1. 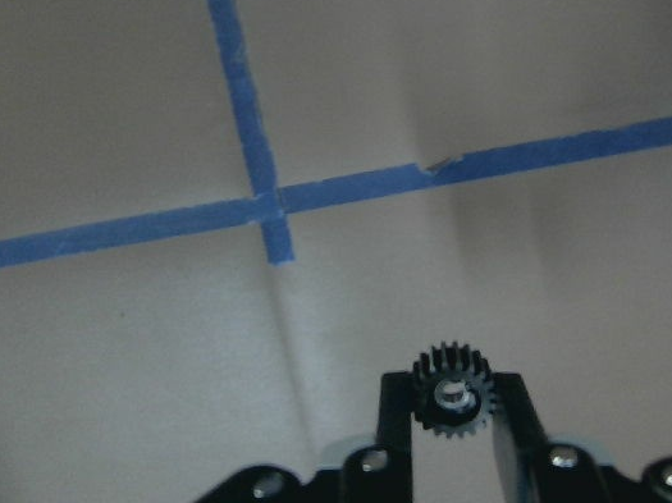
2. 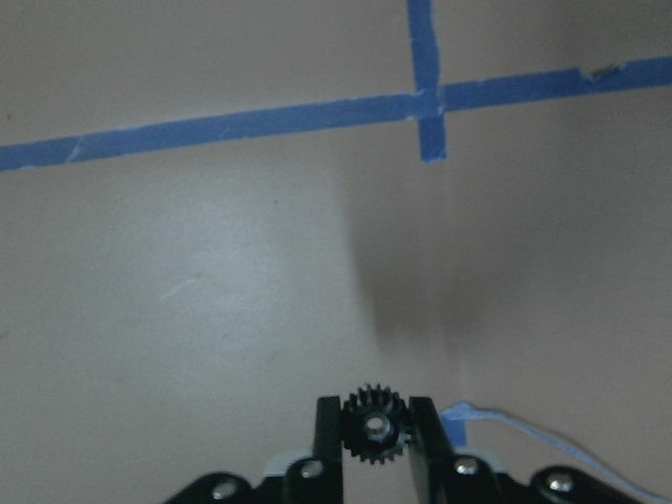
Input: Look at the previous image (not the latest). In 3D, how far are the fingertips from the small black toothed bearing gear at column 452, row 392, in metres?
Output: 0.015 m
